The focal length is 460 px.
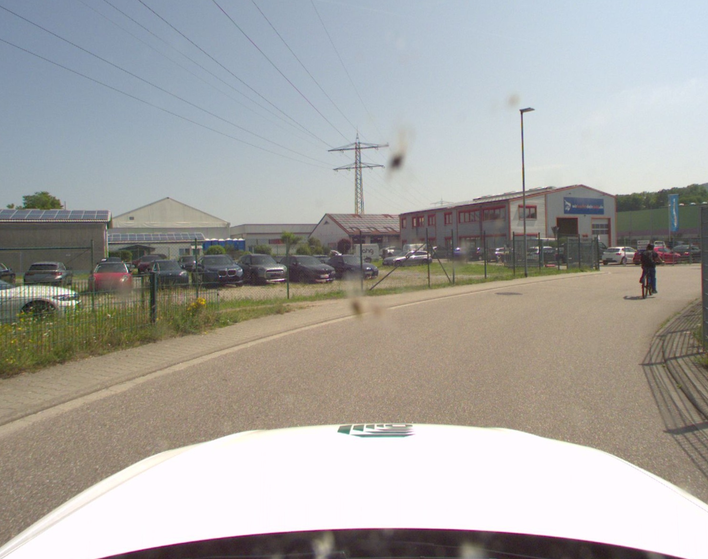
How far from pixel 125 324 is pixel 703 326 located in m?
8.76

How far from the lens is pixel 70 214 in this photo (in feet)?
136

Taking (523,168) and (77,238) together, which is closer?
(523,168)

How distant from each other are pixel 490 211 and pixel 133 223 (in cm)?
5688

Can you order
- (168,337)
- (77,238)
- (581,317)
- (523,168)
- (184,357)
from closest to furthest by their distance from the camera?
(184,357), (168,337), (581,317), (523,168), (77,238)

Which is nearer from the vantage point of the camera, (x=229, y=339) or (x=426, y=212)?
(x=229, y=339)

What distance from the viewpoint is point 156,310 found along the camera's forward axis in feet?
25.6

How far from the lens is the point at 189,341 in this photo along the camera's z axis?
748 cm

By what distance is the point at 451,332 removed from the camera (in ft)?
27.4

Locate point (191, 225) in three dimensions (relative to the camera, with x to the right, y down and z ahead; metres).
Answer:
(-28.01, -9.41, 80.00)

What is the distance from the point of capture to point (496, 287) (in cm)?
1636

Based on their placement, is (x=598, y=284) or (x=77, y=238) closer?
(x=598, y=284)

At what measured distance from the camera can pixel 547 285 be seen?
17.1 metres

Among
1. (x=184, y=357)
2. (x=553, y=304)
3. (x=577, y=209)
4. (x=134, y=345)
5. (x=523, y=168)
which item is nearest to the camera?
(x=184, y=357)

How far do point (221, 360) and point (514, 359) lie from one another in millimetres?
4049

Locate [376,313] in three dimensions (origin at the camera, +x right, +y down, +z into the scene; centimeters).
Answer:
(53, 76, 1062)

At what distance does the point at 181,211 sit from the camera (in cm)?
7915

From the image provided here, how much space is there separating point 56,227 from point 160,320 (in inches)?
1495

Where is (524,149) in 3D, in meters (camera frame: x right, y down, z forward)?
(7.86, -5.91, 20.52)

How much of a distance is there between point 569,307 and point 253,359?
8.46 m

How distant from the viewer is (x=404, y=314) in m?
10.5

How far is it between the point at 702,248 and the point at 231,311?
917 cm

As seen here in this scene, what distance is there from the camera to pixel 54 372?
5622 millimetres
